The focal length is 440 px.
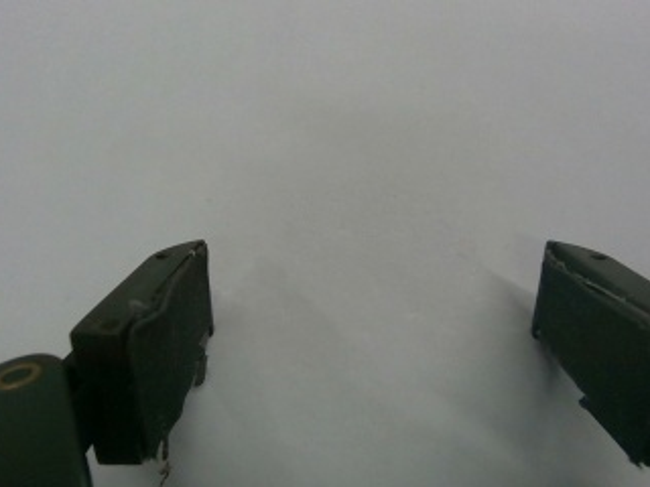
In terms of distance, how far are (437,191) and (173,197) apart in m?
0.083

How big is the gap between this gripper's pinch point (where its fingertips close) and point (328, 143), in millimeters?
54

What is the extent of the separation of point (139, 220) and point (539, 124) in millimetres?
135

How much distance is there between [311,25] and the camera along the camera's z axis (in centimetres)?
16.9

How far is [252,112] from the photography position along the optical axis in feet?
0.493

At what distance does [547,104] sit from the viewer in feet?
0.505

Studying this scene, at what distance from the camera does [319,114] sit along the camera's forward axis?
0.505ft

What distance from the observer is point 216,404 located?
112 millimetres

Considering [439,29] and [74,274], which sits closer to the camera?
[74,274]

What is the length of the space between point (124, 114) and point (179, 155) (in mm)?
27

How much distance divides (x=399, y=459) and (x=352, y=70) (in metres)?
0.127

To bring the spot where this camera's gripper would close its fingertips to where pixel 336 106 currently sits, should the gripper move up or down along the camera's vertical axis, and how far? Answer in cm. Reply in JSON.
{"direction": "up", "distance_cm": 5.5}

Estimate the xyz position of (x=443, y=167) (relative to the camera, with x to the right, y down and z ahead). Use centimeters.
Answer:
(3.9, -2.5, 14.4)

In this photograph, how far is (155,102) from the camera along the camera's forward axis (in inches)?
6.10

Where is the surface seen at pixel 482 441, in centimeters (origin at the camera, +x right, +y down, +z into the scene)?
(3.9, 4.9, 10.9)

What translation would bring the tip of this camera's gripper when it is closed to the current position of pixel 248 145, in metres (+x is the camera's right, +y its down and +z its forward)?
(-0.037, -0.039, 0.033)

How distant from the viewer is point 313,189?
0.141 metres

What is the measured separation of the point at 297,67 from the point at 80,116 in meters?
0.077

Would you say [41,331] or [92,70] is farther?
[92,70]

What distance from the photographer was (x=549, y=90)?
0.157 m

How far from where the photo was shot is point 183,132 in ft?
0.491

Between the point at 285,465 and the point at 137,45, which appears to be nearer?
the point at 285,465

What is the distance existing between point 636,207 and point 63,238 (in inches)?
6.93

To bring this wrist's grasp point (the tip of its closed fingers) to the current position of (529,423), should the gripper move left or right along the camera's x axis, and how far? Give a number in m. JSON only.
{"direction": "right", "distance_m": 0.040}

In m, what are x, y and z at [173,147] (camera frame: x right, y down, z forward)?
(-0.050, -0.032, 0.147)
